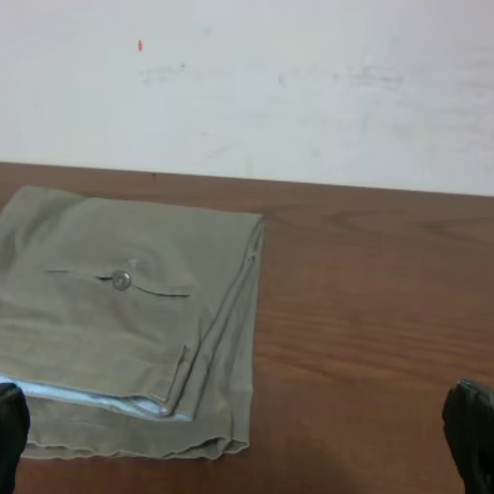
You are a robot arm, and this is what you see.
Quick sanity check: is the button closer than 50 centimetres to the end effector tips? yes
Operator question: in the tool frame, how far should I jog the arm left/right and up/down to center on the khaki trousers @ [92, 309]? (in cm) 10.9 centimetres to the left and 11.5 centimetres down
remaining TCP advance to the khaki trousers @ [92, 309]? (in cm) 20.7 centimetres
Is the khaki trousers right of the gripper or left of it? left
